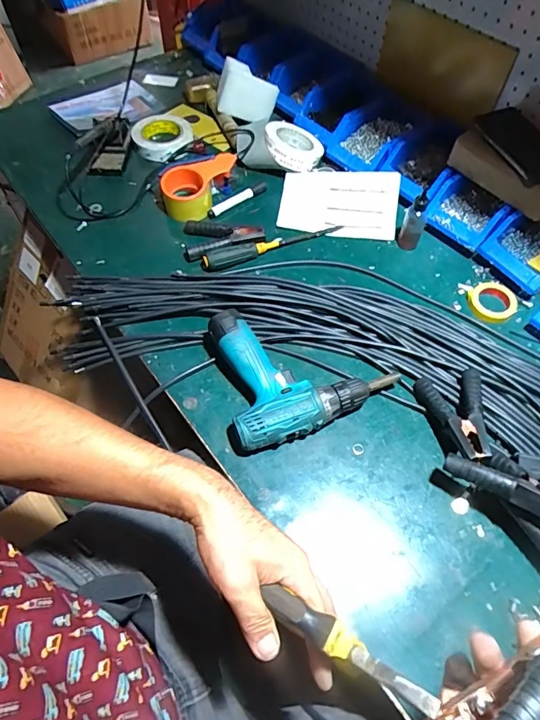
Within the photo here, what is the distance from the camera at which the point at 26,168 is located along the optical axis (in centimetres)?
85.3

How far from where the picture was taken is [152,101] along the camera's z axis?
0.956 m

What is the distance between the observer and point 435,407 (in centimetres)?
59.4

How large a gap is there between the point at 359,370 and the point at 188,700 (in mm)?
433

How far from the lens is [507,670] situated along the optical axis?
280mm

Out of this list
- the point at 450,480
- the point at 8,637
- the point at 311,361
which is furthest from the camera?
the point at 311,361

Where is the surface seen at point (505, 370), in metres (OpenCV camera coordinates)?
(0.336, 0.016, 0.636)

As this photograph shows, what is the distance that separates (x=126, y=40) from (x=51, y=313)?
135.5 centimetres

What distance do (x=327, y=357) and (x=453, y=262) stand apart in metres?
0.299

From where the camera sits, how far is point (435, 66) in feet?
3.111

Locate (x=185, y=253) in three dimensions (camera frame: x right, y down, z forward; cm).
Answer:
(-14.1, -17.9, 74.7)

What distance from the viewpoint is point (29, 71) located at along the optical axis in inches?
66.55

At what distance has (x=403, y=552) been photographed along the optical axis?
520 mm

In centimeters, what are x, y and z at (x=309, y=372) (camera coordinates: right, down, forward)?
(5.8, 1.9, 65.0)

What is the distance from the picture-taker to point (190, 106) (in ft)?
3.111

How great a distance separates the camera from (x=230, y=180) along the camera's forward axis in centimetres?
81.4

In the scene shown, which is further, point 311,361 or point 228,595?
point 311,361

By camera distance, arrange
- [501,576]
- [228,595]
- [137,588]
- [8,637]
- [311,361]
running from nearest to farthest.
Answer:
[8,637], [228,595], [137,588], [501,576], [311,361]

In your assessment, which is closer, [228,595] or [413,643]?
[228,595]

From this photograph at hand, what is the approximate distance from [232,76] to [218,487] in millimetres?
811

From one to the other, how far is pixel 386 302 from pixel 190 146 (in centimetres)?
49.5

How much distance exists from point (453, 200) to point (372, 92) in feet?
1.007

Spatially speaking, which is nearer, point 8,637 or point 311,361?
point 8,637
